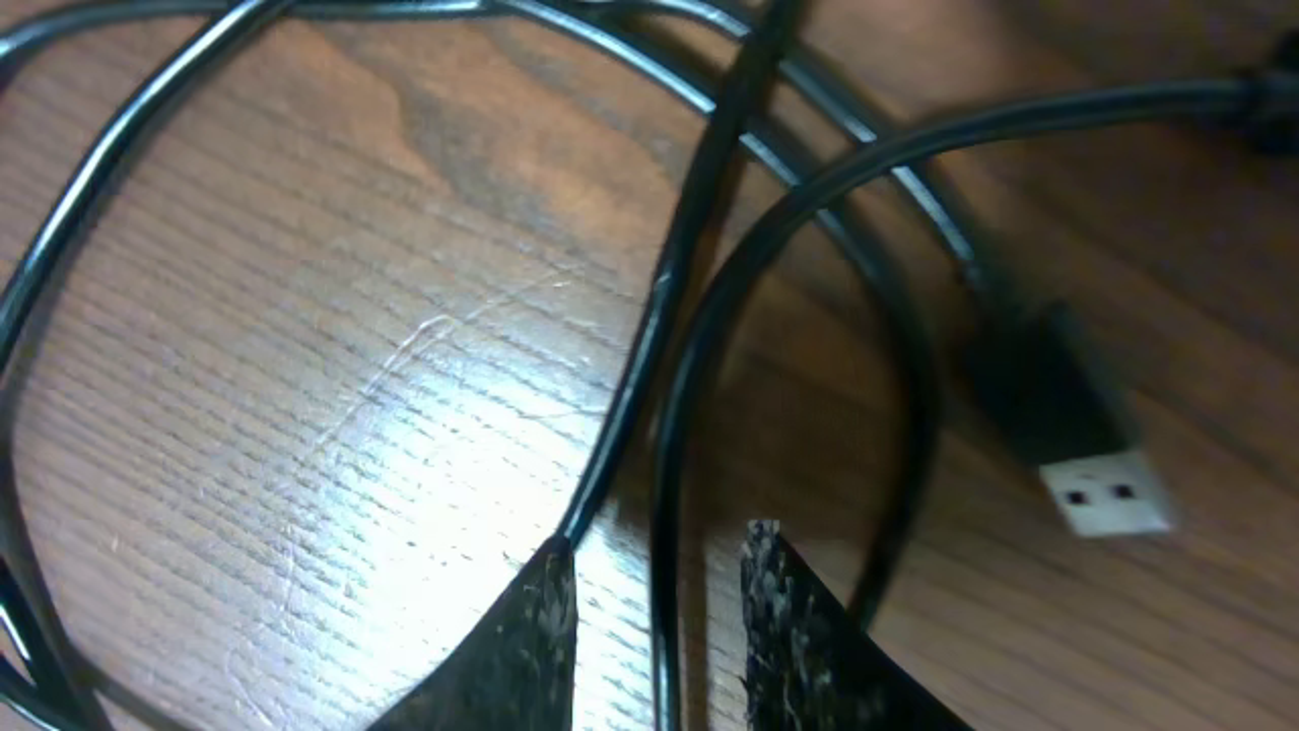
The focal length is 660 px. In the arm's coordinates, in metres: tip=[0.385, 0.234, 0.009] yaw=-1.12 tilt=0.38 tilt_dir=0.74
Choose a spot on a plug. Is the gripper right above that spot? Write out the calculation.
Plug: at (1066, 439)
Where the gripper would land: (654, 562)
Error right in the picture ≈ 0.061 m
Error up in the picture ≈ 0.024 m
Picture right, in the arm's axes = (cos(yaw), sin(yaw)) = (cos(-1.12), sin(-1.12)) = (0.436, -0.900)
Picture up, in the arm's axes = (-sin(yaw), cos(yaw)) = (0.900, 0.436)
Move = error right × picture right + error up × picture up = 0.061 × (0.436, -0.900) + 0.024 × (0.900, 0.436) = (0.048, -0.044) m
Goal = tip + move = (0.385, 0.234) + (0.048, -0.044) = (0.433, 0.190) m
Length of the move = √(0.048² + (-0.044)²) = 0.065 m
Lined up (within 0.02 m)? 0.065 ≥ 0.02, so no
